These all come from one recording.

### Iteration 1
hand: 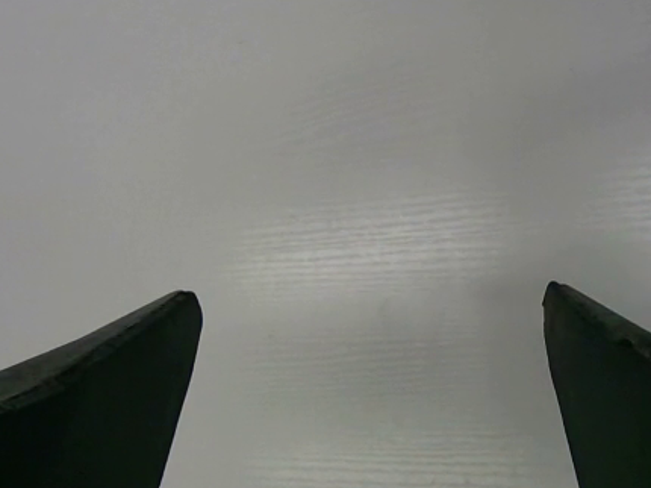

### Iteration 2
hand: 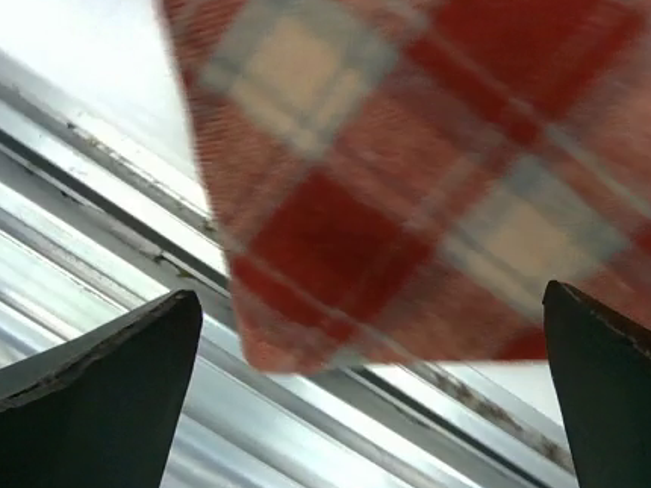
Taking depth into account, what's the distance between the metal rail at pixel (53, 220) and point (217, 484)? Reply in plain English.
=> Around 125 mm.
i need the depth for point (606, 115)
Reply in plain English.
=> Close to 167 mm.
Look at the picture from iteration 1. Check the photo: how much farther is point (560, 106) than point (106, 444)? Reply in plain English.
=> 152 mm.
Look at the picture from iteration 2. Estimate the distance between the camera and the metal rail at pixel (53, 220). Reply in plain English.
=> I'd say 225 mm.
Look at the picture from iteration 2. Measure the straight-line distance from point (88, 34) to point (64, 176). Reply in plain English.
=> approx 50 mm
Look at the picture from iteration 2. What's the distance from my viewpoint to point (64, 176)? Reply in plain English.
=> About 217 mm from the camera.
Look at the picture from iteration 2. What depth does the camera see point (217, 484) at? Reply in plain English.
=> It's about 258 mm away.
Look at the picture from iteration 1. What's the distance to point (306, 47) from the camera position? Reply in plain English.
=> It's roughly 319 mm from the lens.
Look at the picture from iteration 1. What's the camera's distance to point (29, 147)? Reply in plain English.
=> Maybe 414 mm.
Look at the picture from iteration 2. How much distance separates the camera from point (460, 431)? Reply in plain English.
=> 225 mm or so.
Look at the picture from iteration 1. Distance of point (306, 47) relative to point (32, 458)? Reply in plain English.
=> I get 270 mm.
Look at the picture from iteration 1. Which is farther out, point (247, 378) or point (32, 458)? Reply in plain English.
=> Point (247, 378) is more distant.
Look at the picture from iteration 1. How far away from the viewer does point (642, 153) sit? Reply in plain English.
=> 244 mm, roughly.
